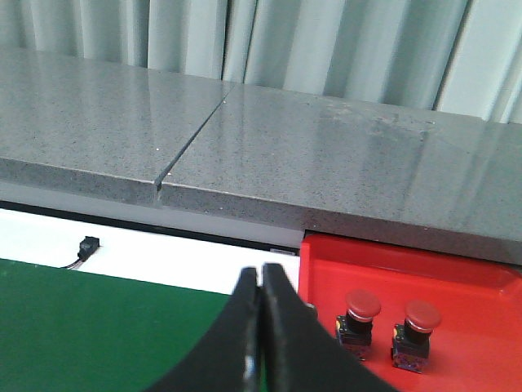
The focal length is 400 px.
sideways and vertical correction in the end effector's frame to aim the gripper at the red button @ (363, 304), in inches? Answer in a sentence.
To line the gripper up with the red button @ (363, 304) in its own frame, it should move 4.2 inches to the right and 7.7 inches down.
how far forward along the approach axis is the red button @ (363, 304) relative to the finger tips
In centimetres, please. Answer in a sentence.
Depth-wise, along the approach, the red button @ (363, 304) lies in front of the fingers by 26.1 centimetres.
